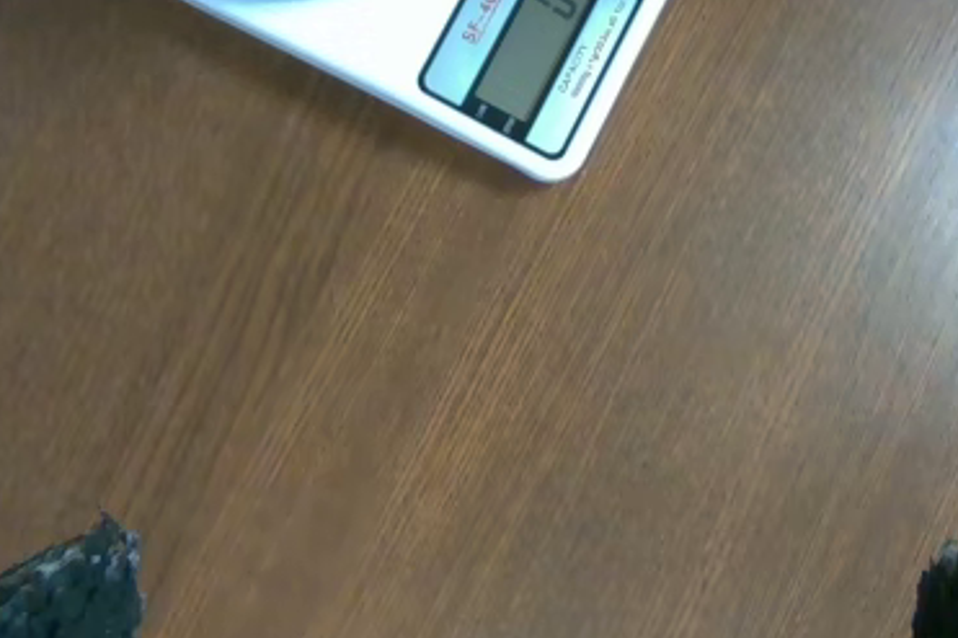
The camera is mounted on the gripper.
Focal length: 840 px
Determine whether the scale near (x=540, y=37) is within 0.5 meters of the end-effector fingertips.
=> yes
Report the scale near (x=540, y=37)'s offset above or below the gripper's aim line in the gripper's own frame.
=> up 0.024 meters
